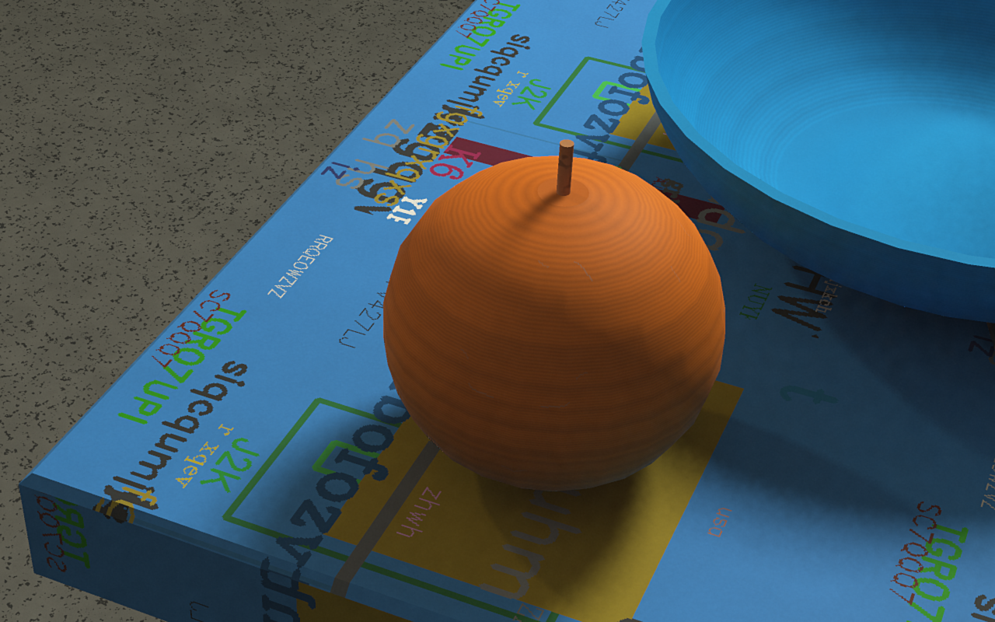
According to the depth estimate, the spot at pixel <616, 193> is 0.31 metres from the camera.
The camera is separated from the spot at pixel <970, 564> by 0.33 metres.
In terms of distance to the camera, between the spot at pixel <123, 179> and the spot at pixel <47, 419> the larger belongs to the spot at pixel <123, 179>.
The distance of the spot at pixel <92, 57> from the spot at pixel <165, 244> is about 0.36 metres.
